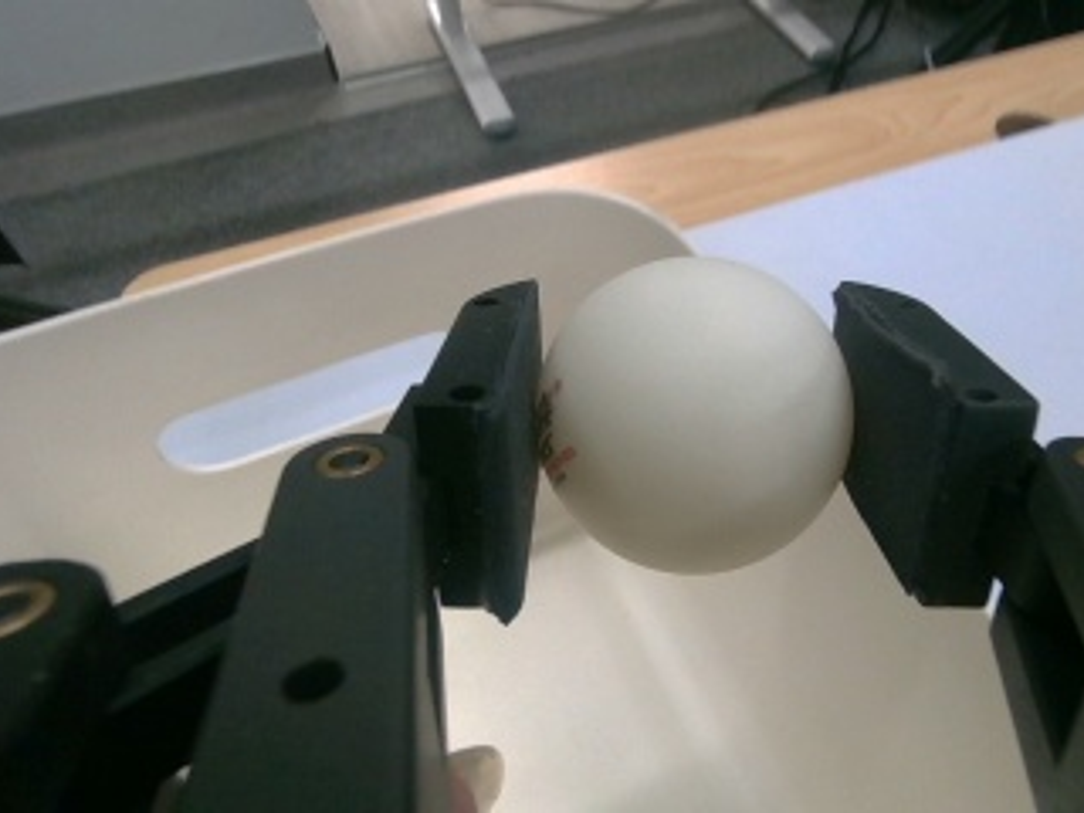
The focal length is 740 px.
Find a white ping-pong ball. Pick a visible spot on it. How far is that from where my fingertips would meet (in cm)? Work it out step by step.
Where the fingertips would meet: at (672, 374), depth: about 10.8 cm
White ping-pong ball: at (696, 408), depth: about 9.5 cm
Forward = object depth - fingertip depth = 9.5 - 10.8 = -1.3 cm
Right of the fingertips: about 0.3 cm
Down from the fingertips: about 0.5 cm
Distance = sqrt(forward^2 + right^2 + down^2) = sqrt((-1.3)^2 + 0.3^2 + 0.5^2) = 1.4 cm
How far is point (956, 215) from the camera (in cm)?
40.2
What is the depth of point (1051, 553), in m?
0.072
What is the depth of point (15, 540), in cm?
17.9
